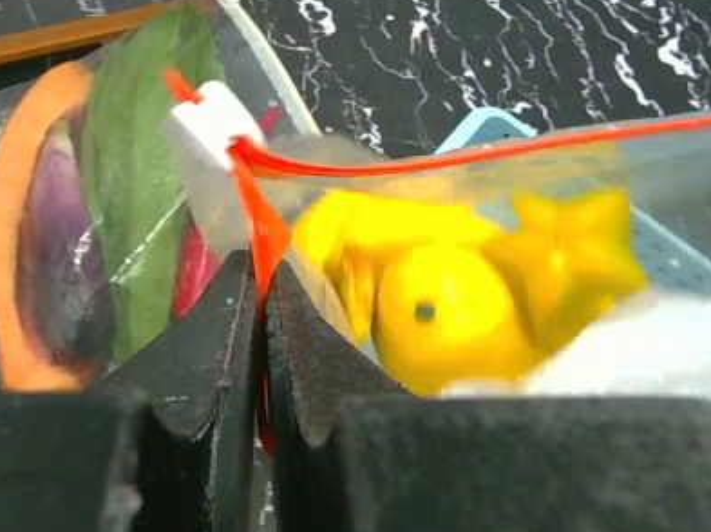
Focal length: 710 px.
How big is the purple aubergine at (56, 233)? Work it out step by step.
Physical size: about 13.9 cm
Edges: (38, 157), (86, 360)
Size in pixels = sqrt((86 - 38)^2 + (360 - 157)^2) = 209 px
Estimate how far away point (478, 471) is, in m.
0.03
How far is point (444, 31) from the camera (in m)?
0.61
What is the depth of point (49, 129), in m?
0.49
